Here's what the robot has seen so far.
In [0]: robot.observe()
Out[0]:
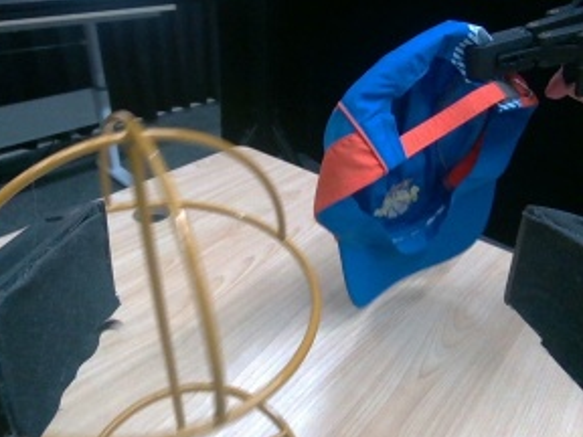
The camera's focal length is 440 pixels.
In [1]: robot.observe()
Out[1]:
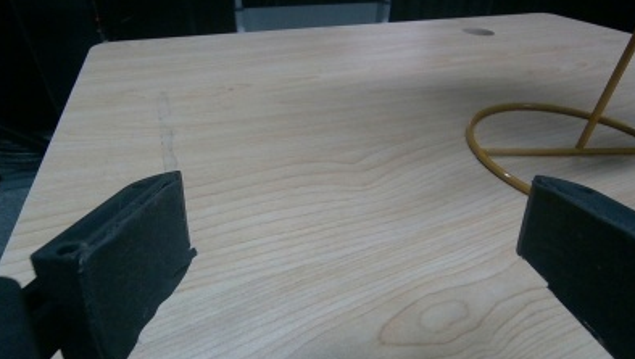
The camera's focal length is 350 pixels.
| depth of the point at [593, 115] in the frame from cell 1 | 0.8 ft |
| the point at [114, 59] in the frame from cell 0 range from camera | 7.2 ft |
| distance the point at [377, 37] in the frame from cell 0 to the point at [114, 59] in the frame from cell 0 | 4.7 ft |
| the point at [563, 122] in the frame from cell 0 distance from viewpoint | 3.8 ft |
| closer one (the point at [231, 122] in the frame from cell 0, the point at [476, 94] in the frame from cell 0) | the point at [476, 94] in the frame from cell 0 |
